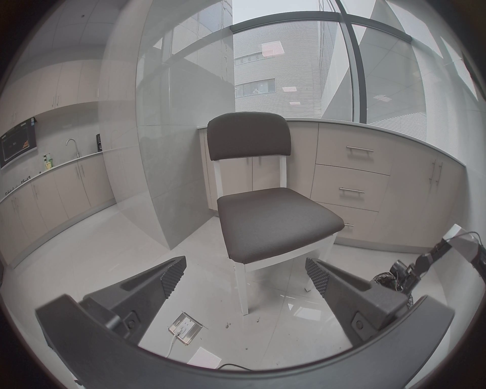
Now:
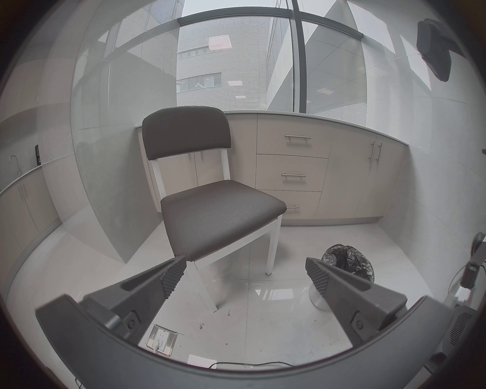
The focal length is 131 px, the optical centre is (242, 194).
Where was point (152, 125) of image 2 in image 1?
[217, 128]
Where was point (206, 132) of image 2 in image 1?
[267, 138]
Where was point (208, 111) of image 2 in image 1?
[270, 117]
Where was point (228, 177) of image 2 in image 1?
[284, 185]
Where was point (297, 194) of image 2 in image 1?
[352, 211]
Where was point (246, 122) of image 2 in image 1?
[307, 130]
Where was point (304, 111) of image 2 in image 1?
[364, 121]
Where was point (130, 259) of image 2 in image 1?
[176, 246]
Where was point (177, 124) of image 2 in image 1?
[241, 129]
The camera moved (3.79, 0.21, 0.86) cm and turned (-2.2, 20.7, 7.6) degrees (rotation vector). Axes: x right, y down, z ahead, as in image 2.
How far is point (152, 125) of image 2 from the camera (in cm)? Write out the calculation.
Match in image 1: (217, 128)
Lens distortion: too large to triangulate
Depth by eye ≈ 39.9 cm
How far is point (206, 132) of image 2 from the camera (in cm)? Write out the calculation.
Match in image 1: (267, 138)
Lens distortion: too large to triangulate
Depth by eye ≈ 53.8 cm
